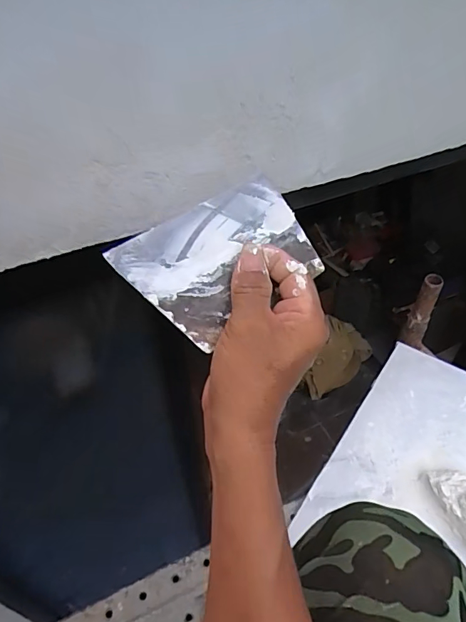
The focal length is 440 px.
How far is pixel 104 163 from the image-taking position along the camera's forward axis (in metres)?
0.532

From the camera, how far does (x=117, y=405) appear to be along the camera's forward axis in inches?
59.56

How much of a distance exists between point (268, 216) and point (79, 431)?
1452 millimetres

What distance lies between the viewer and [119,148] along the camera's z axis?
19.96 inches

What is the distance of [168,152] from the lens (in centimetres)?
52.6

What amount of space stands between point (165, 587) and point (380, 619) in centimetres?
46.3

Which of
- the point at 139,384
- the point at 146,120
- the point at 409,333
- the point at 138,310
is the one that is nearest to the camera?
the point at 146,120

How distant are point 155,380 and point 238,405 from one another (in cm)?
120.3

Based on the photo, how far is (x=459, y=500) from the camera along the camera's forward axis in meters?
0.675

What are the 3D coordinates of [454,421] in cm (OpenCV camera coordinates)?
(41.1, 20.4, 82.4)

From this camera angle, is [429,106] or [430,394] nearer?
[429,106]

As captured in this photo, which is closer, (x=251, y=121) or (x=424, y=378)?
(x=251, y=121)

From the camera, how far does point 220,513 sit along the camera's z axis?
0.893 feet

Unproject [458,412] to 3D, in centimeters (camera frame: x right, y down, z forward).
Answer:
(42.4, 19.0, 83.6)

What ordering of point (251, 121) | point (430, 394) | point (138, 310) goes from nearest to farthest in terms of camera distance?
point (251, 121)
point (430, 394)
point (138, 310)

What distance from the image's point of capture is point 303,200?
2.522 ft

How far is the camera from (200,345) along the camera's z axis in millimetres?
288

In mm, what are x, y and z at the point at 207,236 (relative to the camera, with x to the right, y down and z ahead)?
(-18, -52, 312)

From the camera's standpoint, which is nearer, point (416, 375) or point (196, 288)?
point (196, 288)

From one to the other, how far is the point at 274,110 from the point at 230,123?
5.9 cm

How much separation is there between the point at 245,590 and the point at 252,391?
0.119m

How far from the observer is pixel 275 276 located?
30.6 centimetres

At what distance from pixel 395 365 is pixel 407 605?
0.668 metres
